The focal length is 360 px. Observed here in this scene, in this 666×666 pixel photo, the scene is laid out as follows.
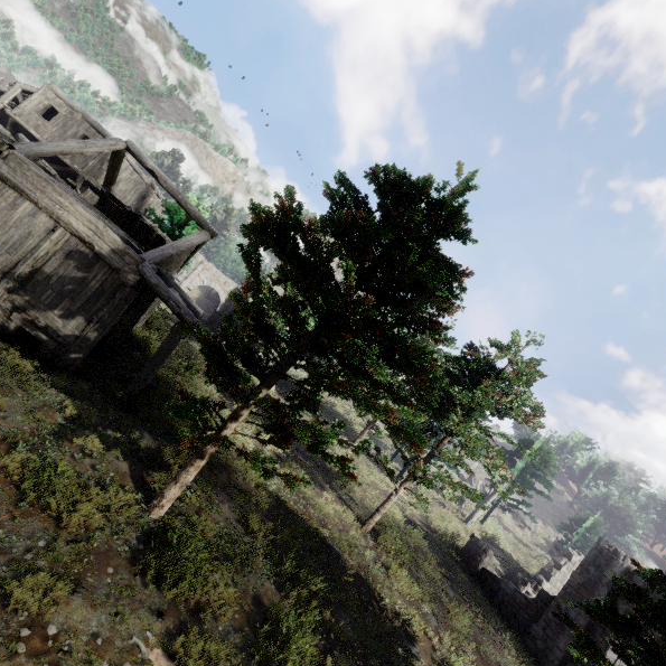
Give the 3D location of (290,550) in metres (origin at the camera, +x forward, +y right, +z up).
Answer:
(10.50, -1.24, -6.39)

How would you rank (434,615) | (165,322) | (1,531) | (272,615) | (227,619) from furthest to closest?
(165,322), (434,615), (272,615), (227,619), (1,531)

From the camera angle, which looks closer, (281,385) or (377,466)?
(377,466)

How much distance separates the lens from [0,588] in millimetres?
5056

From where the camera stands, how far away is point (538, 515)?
188ft

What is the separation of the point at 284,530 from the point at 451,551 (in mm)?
13607

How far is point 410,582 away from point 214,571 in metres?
9.40

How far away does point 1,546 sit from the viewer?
558 cm

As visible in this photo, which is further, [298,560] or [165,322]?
[165,322]

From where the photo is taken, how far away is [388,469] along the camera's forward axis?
15.7 meters

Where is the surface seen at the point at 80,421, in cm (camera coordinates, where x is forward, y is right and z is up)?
(899, -624, -220)

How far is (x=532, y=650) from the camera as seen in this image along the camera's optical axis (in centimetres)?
1535

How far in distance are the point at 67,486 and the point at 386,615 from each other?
384 inches

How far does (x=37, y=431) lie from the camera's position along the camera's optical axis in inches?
311

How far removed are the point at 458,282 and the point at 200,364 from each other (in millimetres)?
15814

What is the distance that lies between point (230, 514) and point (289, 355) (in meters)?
5.01

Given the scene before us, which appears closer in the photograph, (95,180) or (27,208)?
(27,208)

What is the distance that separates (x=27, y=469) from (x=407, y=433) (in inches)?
286

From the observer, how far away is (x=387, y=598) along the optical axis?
37.8 ft

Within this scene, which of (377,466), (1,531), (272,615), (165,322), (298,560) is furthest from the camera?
(377,466)

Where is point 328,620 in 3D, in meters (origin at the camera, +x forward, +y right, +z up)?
(8.99, -0.10, -7.28)

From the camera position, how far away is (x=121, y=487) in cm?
835

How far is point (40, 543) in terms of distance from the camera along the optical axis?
5.95 m
